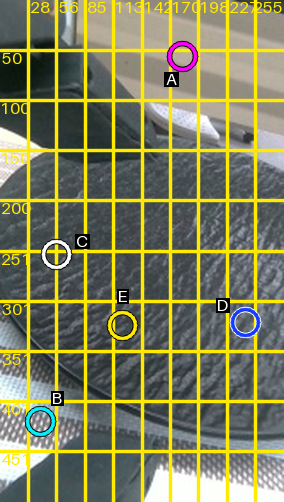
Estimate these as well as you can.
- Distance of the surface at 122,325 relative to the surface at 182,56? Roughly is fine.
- Roughly 116 cm.
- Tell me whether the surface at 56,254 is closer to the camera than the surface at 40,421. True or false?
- False.
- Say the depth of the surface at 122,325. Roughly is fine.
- Roughly 15 cm.
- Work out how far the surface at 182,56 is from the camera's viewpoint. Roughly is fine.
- Roughly 112 cm.
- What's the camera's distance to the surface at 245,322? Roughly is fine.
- Roughly 17 cm.
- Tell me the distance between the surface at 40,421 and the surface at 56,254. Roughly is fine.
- Roughly 7 cm.
